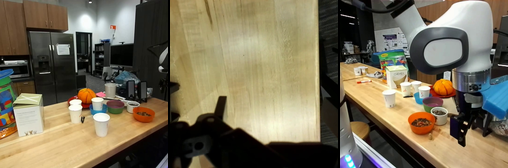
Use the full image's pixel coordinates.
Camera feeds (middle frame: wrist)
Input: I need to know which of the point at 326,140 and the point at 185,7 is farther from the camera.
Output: the point at 326,140
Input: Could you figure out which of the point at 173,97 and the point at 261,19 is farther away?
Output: the point at 173,97
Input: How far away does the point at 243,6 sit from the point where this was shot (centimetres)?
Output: roughly 23.1 centimetres
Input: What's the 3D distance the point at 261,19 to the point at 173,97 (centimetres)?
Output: roughly 18.6 centimetres
